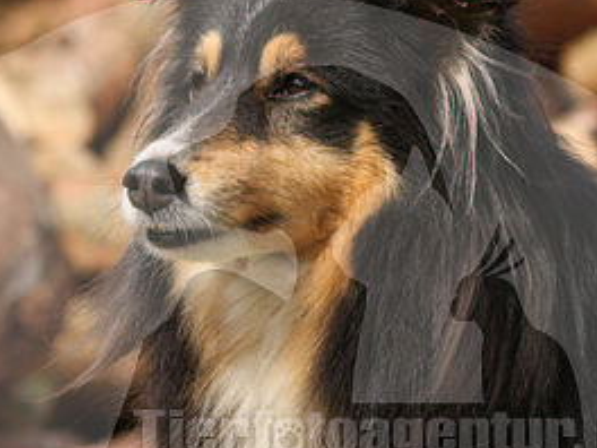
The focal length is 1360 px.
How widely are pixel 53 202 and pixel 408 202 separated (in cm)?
338

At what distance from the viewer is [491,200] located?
2778mm

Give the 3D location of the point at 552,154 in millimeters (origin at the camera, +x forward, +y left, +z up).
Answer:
(2820, -525, 142)

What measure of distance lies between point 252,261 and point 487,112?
591mm

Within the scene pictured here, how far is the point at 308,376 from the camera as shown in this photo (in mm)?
2904

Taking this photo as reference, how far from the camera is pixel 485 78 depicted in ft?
9.17

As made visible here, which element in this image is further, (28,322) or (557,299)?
(28,322)

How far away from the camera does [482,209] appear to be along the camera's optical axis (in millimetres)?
2791

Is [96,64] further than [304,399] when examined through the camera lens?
Yes

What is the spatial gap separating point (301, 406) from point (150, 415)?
0.44 meters

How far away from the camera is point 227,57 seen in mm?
3030

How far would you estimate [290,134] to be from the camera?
286cm

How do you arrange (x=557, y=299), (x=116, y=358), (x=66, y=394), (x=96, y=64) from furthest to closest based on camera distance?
(x=96, y=64)
(x=66, y=394)
(x=116, y=358)
(x=557, y=299)

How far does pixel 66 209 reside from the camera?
5.96 m

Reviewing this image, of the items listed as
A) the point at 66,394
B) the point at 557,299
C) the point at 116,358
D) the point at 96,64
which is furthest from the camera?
the point at 96,64

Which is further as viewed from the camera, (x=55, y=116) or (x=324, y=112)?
(x=55, y=116)

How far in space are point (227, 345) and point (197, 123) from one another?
499mm

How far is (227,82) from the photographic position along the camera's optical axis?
2981 millimetres

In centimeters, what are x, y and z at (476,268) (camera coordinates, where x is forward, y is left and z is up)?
(280, -36, -9)

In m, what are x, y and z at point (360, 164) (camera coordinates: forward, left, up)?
(2.85, -0.13, 0.12)

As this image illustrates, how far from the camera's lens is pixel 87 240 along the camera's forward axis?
581cm

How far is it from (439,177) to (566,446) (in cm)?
61

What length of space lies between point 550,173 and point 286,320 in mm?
646
